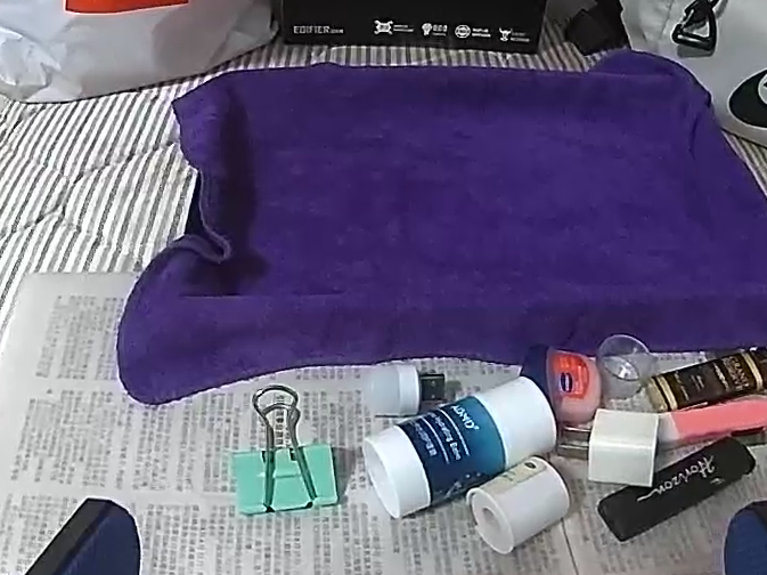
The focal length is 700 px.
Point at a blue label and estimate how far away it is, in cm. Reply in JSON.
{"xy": [459, 447], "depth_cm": 27.2}
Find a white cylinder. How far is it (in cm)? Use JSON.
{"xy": [530, 499], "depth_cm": 26.6}
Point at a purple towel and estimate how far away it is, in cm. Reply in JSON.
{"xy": [372, 216], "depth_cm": 39.8}
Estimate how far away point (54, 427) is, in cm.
29.2
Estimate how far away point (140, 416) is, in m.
0.303
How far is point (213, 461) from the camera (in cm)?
29.3
